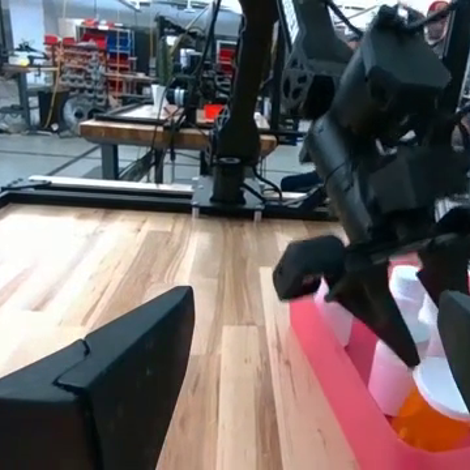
### Find which of the orange-bodied bottle at (431, 423) and the white bottle at (332, 315) is closer to the robot's fingertips. Return JSON.
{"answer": "orange-bodied bottle"}

### sideways and vertical correction to aim the gripper at the white cap at (434, 379), in metres? Return JSON. Count left and up as positive.
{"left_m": -0.089, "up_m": -0.129}

### How far must you still advance to be level with the white cap at (434, 379), in metres? Return JSON.
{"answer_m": 0.136}

